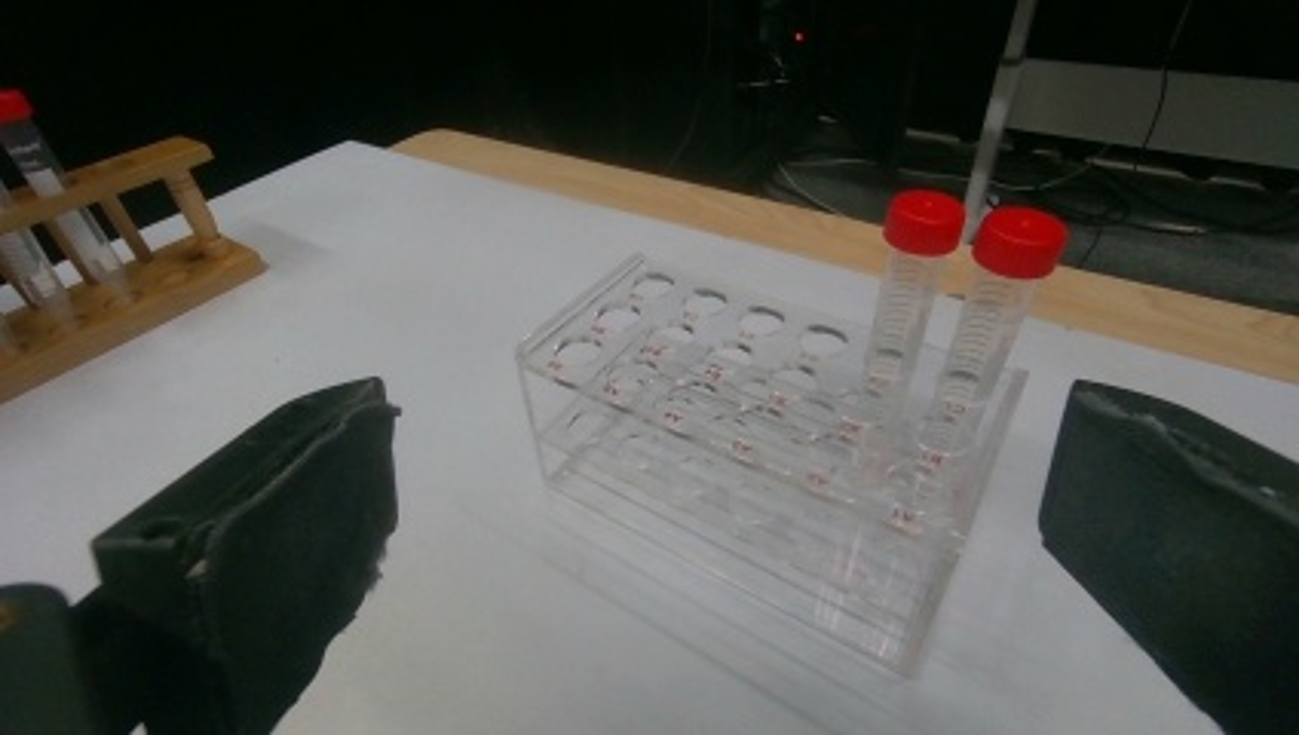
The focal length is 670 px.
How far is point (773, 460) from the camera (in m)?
0.20
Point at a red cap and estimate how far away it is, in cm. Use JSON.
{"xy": [926, 212], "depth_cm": 18.4}
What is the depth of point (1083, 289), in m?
0.40
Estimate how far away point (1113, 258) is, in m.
1.49
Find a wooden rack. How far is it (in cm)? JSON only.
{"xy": [182, 274], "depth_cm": 41.5}
